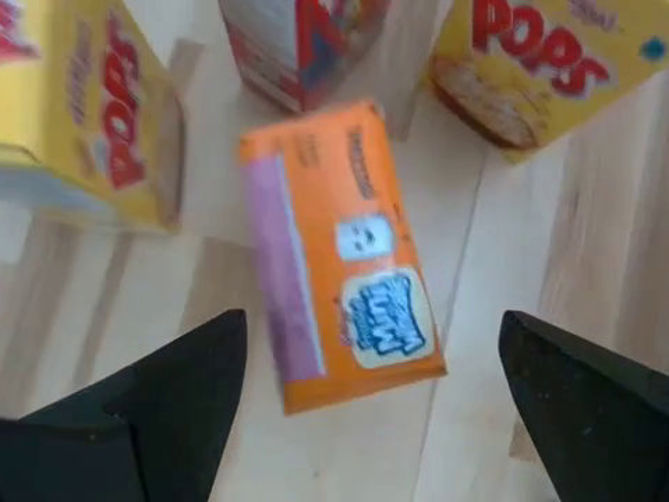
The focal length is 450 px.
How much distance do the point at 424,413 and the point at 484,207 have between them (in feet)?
0.36

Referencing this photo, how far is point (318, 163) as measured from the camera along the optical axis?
0.11 m

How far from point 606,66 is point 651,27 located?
0.069 ft

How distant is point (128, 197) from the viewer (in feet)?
0.54

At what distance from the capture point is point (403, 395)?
22.6 cm

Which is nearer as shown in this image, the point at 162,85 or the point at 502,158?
the point at 162,85

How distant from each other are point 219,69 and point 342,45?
0.246ft

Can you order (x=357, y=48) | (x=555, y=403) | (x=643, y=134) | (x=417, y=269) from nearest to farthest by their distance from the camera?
(x=555, y=403) → (x=417, y=269) → (x=357, y=48) → (x=643, y=134)

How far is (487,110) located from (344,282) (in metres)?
0.16

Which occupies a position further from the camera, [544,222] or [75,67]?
[544,222]

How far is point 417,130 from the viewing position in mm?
243

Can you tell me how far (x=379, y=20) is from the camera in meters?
0.23

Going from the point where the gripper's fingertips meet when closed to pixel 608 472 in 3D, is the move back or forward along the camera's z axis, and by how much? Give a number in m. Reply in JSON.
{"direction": "back", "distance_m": 0.038}

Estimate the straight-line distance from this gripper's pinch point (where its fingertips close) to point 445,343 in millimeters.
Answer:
133

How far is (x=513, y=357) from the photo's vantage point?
0.10m

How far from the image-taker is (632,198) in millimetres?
245

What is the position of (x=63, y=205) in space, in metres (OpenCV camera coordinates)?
(-0.100, -0.017, 0.165)

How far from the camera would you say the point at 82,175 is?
13.1 cm

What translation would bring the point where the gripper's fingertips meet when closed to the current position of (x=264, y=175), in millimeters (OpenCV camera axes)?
(-27, -38, 1)

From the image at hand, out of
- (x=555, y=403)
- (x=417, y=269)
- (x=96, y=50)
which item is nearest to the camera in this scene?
(x=555, y=403)

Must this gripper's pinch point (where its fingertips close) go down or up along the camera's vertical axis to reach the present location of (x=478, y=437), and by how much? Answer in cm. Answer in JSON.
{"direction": "down", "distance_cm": 7.4}

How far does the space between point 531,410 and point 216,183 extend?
0.616 ft

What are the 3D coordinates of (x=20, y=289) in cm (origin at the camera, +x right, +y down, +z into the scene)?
(-15.7, 1.9, 22.3)

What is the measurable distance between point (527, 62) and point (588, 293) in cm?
12.8

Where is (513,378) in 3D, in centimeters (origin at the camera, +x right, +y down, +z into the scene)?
(3.9, 2.8, 9.9)

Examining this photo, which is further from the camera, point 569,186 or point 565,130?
point 569,186

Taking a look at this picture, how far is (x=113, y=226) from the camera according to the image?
0.684 feet
